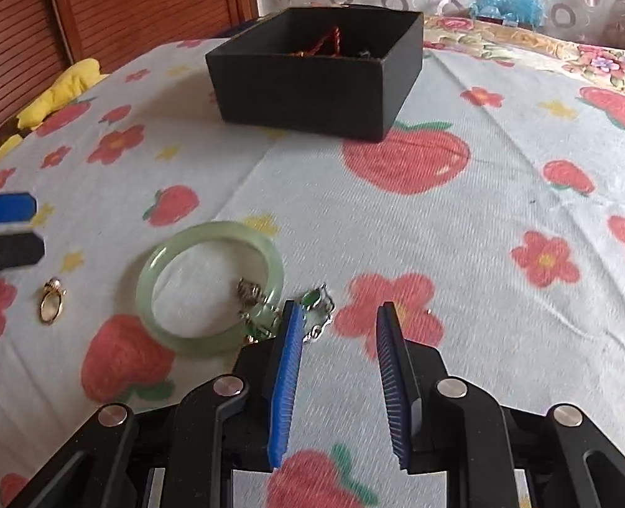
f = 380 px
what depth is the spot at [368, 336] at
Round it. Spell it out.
fifteen centimetres
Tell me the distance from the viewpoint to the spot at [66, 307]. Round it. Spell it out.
eighteen centimetres
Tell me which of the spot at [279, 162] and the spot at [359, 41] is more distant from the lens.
the spot at [359, 41]
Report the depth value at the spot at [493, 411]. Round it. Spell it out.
seven centimetres
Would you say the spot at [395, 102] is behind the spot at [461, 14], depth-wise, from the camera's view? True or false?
false
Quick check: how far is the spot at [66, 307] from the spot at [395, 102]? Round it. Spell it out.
twenty-four centimetres
